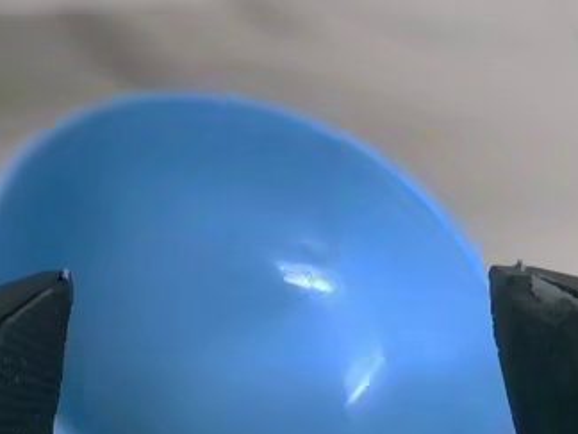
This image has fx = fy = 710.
I want to know how far the point at (x=206, y=8) is from the point at (x=441, y=252). Measure in centimeters.
Around 19.7 cm
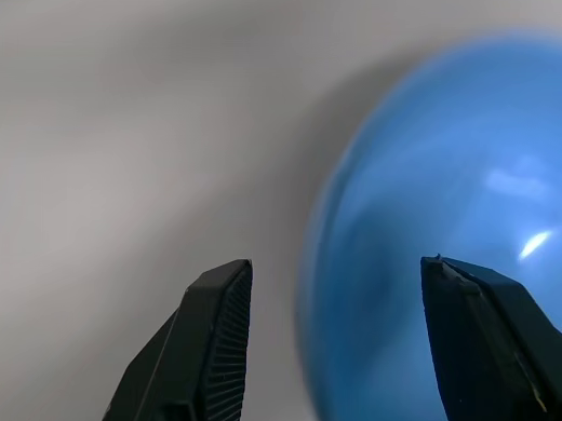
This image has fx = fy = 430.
I want to know how far the point at (x=243, y=297) is from the point at (x=521, y=340). Measure in centimeters.
Around 5.3 cm
